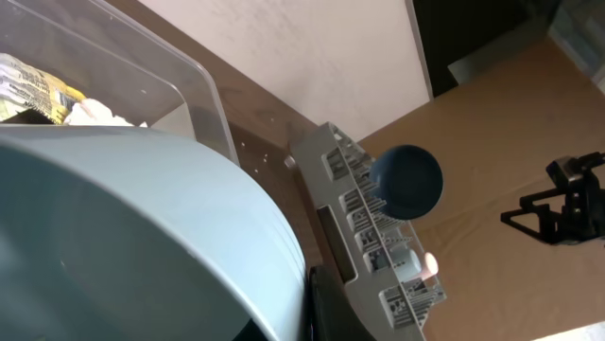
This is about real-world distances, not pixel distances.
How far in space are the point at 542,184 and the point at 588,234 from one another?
0.652m

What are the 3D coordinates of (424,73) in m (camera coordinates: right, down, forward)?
(0.373, -0.302, 0.950)

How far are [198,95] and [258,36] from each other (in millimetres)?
337

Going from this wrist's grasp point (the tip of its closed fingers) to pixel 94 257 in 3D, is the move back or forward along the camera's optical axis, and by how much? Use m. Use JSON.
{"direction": "forward", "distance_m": 0.021}

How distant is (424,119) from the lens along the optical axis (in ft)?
3.728

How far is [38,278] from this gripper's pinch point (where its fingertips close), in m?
0.100

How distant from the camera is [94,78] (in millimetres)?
251

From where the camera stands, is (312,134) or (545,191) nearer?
(545,191)

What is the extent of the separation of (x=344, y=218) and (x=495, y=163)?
2.307ft

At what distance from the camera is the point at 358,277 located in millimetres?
559

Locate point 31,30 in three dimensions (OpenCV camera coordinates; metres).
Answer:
(-0.185, -0.095, 0.206)

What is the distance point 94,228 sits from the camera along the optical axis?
0.369 ft

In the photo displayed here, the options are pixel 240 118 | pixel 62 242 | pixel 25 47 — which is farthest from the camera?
pixel 240 118

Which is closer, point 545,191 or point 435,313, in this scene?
point 545,191

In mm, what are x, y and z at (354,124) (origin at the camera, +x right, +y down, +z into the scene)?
(176, -162, 1078)

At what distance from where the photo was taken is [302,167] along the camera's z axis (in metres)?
0.655

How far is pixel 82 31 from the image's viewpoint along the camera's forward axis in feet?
0.723

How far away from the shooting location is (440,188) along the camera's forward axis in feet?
2.486

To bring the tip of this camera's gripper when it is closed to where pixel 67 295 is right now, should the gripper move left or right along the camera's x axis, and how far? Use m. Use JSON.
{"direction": "left", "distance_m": 0.091}

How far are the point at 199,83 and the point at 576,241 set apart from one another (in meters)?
0.552

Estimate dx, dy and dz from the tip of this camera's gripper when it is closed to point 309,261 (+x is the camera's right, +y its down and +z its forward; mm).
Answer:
(9, 113, 401)

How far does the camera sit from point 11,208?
0.328ft

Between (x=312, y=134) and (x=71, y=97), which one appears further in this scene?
(x=312, y=134)

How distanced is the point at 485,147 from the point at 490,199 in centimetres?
17.5

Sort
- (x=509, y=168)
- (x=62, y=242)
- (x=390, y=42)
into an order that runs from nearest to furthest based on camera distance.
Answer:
(x=62, y=242)
(x=390, y=42)
(x=509, y=168)

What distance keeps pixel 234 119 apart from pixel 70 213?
424 millimetres

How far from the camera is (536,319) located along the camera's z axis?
90.4 centimetres
